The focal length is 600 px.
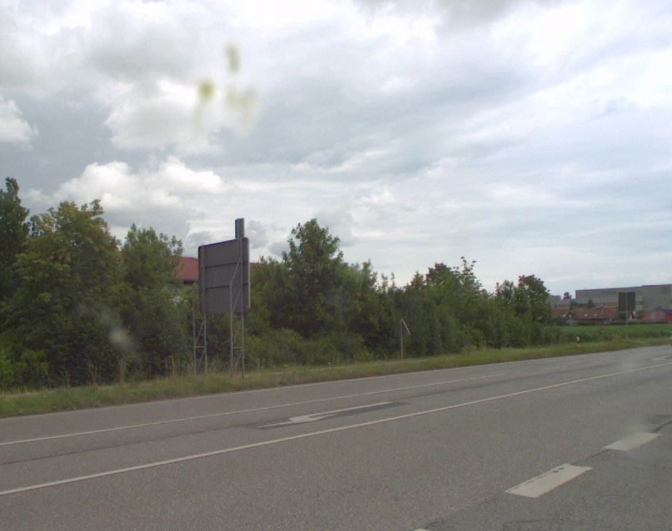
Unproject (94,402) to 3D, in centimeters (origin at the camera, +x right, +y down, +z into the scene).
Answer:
(-601, 332, 1396)

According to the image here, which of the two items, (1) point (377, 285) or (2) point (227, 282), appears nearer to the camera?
(2) point (227, 282)

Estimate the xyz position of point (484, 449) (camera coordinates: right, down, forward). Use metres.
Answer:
(1.79, 2.30, 7.93)

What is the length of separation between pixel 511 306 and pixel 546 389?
3883cm

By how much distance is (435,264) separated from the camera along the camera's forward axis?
60388 millimetres

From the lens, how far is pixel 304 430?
31.8 ft

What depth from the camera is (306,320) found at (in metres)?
34.7

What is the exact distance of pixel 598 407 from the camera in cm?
1245

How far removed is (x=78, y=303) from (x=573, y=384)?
16.9 metres

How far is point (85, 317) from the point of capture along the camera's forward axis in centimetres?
2218

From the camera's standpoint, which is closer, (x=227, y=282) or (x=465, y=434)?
(x=465, y=434)

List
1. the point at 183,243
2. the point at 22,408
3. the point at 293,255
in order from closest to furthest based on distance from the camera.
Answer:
the point at 22,408
the point at 183,243
the point at 293,255

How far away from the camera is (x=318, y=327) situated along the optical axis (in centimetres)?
3584

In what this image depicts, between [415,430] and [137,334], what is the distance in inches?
690

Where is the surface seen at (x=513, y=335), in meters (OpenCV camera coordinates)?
(13.73, 5.79, 52.35)

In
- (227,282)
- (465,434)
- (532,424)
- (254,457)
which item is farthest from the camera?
(227,282)

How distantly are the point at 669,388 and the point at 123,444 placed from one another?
44.0 ft

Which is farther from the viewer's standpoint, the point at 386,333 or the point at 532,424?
the point at 386,333

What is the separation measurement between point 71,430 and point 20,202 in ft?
68.6

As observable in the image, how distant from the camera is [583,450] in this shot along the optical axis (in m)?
7.88

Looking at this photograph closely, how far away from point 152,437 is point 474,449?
4.78m

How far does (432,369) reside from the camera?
26.7 m

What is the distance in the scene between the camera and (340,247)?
36731 millimetres
